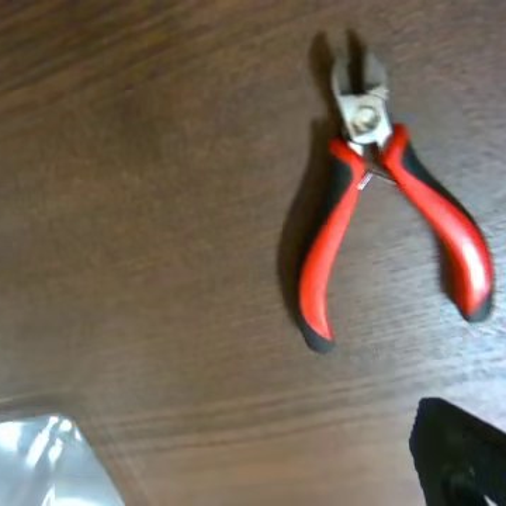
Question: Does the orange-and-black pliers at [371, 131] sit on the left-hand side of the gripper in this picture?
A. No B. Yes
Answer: A

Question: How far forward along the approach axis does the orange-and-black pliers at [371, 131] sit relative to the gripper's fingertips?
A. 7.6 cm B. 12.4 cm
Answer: A

